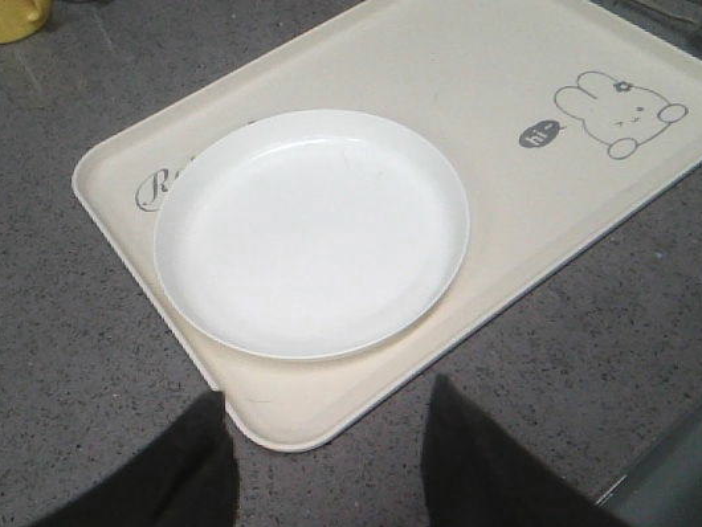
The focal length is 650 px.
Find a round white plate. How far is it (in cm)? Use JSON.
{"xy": [311, 232], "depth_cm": 39.2}
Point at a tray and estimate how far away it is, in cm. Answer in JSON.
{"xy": [564, 113], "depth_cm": 42.8}
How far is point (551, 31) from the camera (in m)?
0.475
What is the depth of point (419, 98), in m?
0.451
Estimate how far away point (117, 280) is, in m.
0.393
